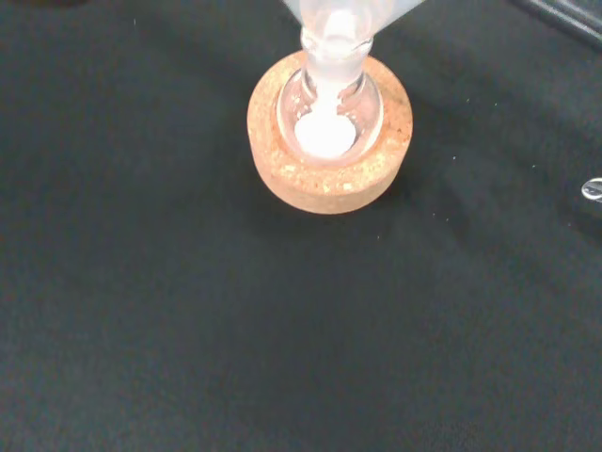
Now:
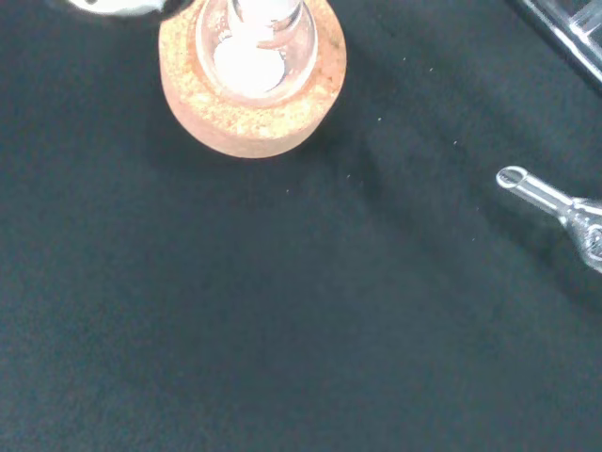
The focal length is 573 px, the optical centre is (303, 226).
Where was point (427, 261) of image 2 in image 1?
[527, 283]
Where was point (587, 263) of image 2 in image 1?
out of view
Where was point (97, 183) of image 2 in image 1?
[213, 257]
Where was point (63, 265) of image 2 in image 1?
[194, 331]
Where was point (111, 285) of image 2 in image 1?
[236, 344]
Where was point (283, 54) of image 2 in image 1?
[353, 118]
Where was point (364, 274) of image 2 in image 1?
[465, 304]
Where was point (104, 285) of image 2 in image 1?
[230, 345]
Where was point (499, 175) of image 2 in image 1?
[584, 189]
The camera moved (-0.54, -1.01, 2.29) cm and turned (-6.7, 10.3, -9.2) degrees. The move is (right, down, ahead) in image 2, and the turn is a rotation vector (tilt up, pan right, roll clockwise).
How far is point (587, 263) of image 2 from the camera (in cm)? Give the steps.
Match in image 1: out of view, so can't triangulate
Depth by eye ≈ 28.9 cm
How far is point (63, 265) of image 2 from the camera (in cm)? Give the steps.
Match in image 1: (194, 331)
Lens distortion: small
With the camera's turn undone = (194, 331) rotated by (6.7, -10.3, 9.2) degrees = (74, 239)
Shift in y = 239 - 265 = -26 px
Pixels from centre = 239 - 226 = 13 px
Depth = (focal length * move down - pixels from centre * move ahead) / shift = (573 * (-1.01) - 13 * 2.29) / (-26) = (-578.73 - 29.77) / (-26) = -608.5 / (-26) = 23.4 cm
